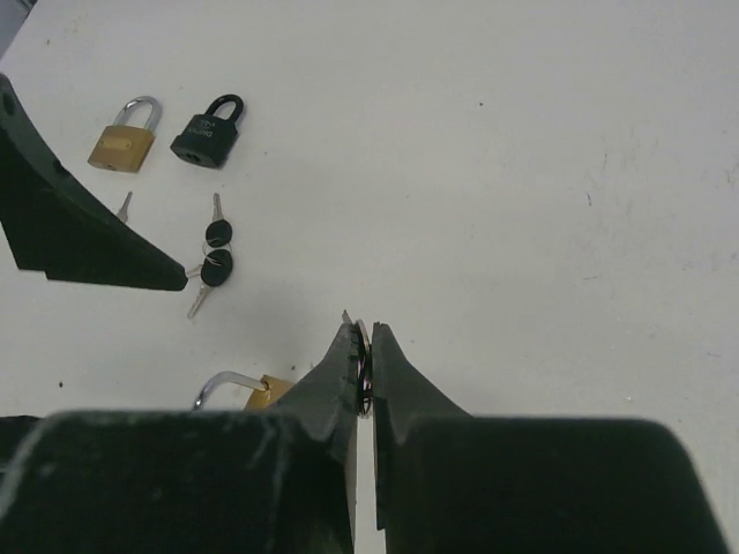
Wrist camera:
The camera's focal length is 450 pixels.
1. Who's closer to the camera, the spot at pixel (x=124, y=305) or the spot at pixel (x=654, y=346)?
The spot at pixel (x=654, y=346)
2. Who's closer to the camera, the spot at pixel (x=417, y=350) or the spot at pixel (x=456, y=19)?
The spot at pixel (x=417, y=350)
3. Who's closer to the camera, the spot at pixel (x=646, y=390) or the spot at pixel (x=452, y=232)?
The spot at pixel (x=646, y=390)
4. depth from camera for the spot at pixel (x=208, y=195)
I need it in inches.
18.2 in
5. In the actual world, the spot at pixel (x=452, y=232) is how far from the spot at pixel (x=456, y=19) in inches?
9.8 in
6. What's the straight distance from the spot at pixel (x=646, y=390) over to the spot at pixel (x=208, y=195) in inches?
16.6 in
